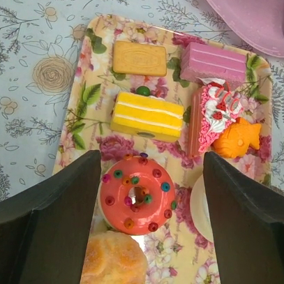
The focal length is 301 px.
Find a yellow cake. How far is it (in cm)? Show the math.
Position in the image: (147, 116)
Opposite edges: (113, 109), (183, 124)
Apparent span = sqrt((183 - 113)**2 + (124 - 109)**2) = 72 px
Physical span ~ 6.6 cm
Distance = focal length * physical span / apparent span = 301 * 6.6 / 72 = 27.6 cm
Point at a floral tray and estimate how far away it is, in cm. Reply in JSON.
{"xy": [86, 102], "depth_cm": 29.5}
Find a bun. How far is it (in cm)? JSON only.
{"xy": [114, 263], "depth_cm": 23.0}
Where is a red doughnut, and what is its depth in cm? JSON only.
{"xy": [137, 195], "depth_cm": 25.7}
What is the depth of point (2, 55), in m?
0.29
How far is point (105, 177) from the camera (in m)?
0.26
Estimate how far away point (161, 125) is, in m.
0.28
